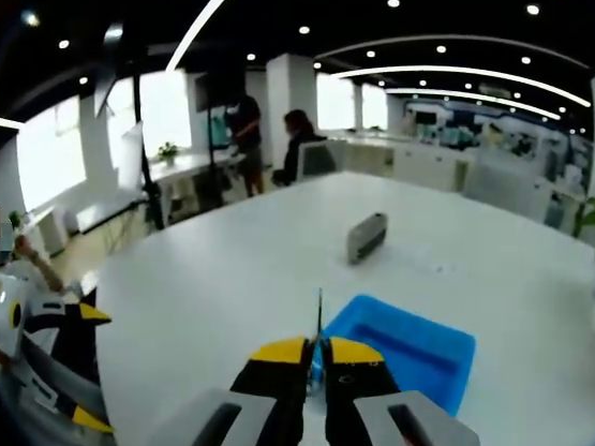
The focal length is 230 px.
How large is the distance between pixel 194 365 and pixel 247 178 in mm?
2488

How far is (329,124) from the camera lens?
16.806 feet

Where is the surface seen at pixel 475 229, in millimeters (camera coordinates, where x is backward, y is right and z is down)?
(-500, 502, 18)

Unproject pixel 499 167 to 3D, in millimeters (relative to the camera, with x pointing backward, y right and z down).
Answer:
(-967, 1243, -357)

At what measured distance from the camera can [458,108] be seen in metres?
4.001

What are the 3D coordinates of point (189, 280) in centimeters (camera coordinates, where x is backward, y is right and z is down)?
(-40.9, -21.8, 11.3)

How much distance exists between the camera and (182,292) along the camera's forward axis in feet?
1.233

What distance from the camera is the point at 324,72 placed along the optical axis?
14.858 ft

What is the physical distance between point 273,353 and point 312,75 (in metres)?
4.660

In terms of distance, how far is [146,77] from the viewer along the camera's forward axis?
2.776 metres

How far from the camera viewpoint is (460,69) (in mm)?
2704

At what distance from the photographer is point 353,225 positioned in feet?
1.904

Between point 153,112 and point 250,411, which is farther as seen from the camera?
point 153,112

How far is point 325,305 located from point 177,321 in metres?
0.245

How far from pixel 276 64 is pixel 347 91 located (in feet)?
8.044

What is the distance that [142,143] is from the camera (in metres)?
0.577

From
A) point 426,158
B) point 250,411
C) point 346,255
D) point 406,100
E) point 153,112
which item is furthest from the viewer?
point 406,100

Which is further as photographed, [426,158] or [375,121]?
[375,121]

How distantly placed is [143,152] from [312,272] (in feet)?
2.442

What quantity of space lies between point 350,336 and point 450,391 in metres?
0.156

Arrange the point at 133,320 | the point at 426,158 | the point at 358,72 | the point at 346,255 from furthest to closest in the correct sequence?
the point at 358,72 → the point at 426,158 → the point at 346,255 → the point at 133,320

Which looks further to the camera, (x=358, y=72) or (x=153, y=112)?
(x=358, y=72)

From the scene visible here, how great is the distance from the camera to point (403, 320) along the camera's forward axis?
23.8cm
